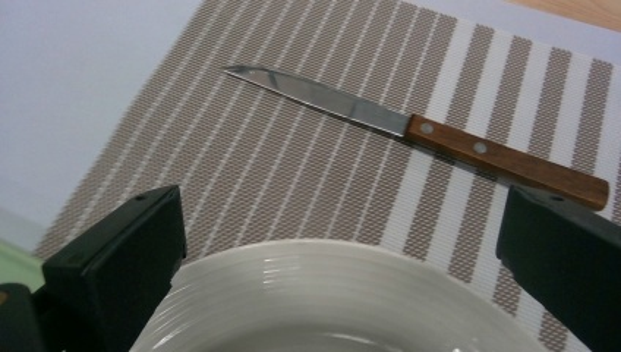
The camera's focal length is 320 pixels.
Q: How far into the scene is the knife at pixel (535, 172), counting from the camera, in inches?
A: 6.0 inches
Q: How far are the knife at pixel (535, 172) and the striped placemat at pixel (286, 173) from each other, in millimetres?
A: 121 millimetres
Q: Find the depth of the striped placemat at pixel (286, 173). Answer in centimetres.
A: 16.4 centimetres
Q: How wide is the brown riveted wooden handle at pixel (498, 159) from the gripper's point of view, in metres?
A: 0.013 metres
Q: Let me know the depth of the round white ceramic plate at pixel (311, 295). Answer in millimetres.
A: 116 millimetres
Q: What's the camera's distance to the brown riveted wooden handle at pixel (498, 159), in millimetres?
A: 154 millimetres
